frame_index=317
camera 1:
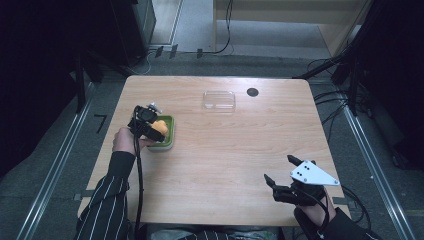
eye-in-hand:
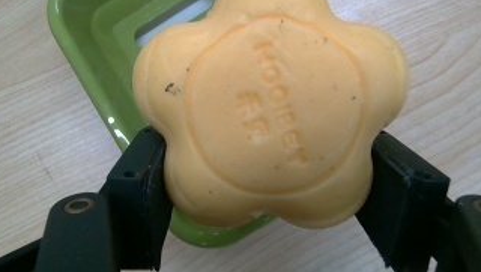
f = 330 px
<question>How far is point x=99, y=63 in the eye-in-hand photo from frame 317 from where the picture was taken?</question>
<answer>Approximately 142 mm.</answer>
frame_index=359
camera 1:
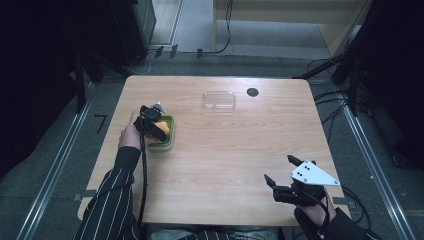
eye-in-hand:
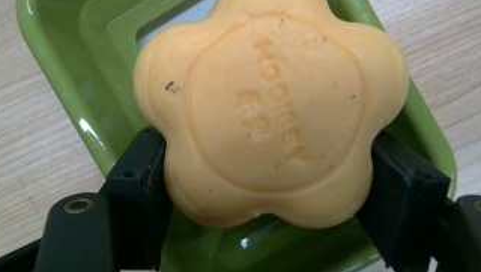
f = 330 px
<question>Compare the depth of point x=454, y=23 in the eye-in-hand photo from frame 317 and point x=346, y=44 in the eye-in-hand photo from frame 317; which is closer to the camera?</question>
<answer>Point x=346, y=44 in the eye-in-hand photo from frame 317.</answer>
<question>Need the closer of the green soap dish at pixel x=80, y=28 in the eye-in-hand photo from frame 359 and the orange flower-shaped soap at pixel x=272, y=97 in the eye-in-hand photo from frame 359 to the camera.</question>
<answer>The orange flower-shaped soap.</answer>
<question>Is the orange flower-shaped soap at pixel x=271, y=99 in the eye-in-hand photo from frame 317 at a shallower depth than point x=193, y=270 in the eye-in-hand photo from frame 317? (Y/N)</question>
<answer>Y.</answer>
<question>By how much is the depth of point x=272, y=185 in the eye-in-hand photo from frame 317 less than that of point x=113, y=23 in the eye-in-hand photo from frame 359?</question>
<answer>64 mm.</answer>
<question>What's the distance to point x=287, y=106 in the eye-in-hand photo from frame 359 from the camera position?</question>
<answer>Approximately 64 mm.</answer>
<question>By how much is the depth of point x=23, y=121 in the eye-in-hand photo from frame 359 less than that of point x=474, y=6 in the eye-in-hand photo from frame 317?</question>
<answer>31 mm.</answer>
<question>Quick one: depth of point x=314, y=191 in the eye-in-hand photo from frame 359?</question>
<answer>Approximately 68 mm.</answer>
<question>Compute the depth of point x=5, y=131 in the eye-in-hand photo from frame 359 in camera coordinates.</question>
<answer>Approximately 133 mm.</answer>
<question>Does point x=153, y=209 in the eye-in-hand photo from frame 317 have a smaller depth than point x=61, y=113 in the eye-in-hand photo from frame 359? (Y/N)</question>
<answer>Y.</answer>
